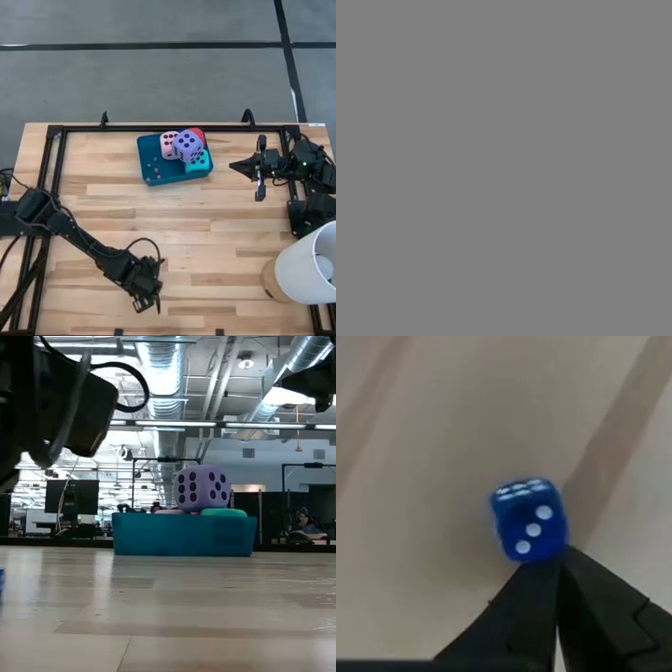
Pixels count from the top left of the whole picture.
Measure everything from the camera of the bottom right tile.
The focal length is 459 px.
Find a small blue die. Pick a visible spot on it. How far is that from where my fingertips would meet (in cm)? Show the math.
Where the fingertips would meet: pixel (557, 563), depth ≈ 11.0 cm
Small blue die: pixel (539, 548), depth ≈ 9.5 cm
Forward = object depth - fingertip depth = 9.5 - 11.0 = -1.5 cm
Right of the fingertips ≈ -0.5 cm
Down from the fingertips ≈ -0.6 cm
Straight-line distance = sqrt(forward^2 + right^2 + down^2) = sqrt((-1.5)^2 + (-0.5)^2 + (-0.6)^2) = 1.7 cm
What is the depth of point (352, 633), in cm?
10.5
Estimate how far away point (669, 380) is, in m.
0.099
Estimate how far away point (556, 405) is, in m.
0.098
